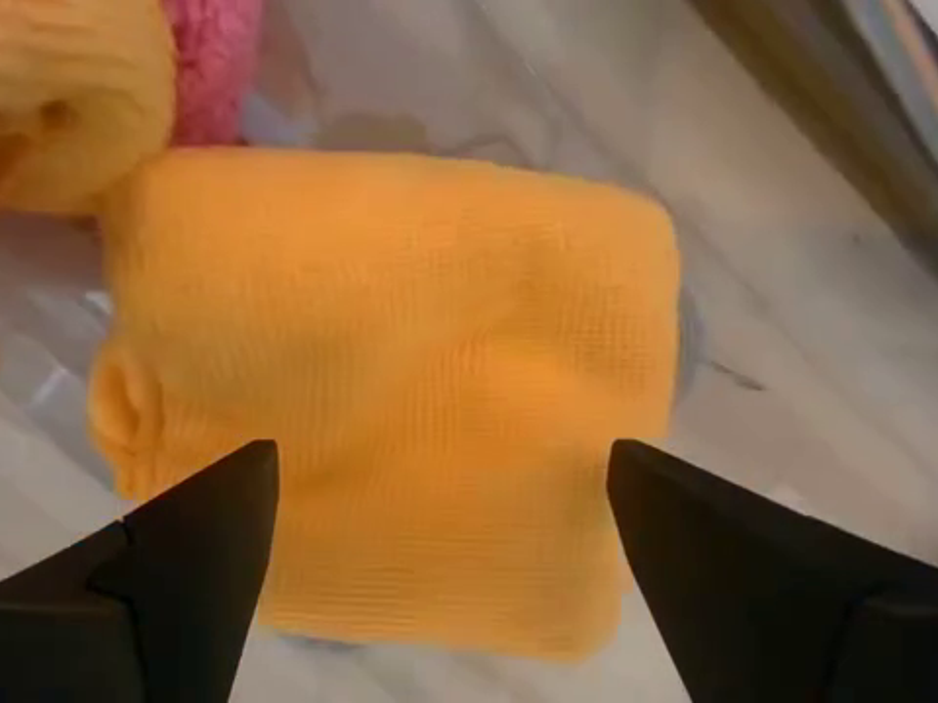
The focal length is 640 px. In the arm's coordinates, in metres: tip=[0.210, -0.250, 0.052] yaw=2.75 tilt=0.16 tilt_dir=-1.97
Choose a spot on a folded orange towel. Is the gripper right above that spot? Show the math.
Folded orange towel: pixel (399, 393)
Going straight down, the gripper lands at: (448, 427)
Gap right in the picture ~ -0.011 m
Gap up in the picture ~ 0.007 m
Picture right, in the arm's axes = (cos(yaw), sin(yaw)) = (cos(2.75), sin(2.75)) = (-0.924, 0.382)
Picture up, in the arm's axes = (-sin(yaw), cos(yaw)) = (-0.382, -0.924)
Move = gap right * picture right + gap up * picture up = -0.011 * (-0.924, 0.382) + 0.007 * (-0.382, -0.924) = (0.007, -0.011) m
Goal = tip + move = (0.210, -0.250) + (0.007, -0.011) = (0.217, -0.261) m
Length of the move = sqrt(0.007**2 + (-0.011)**2) = 0.013 m
Lined up (within 0.02 m)? 0.013 < 0.02, so yes
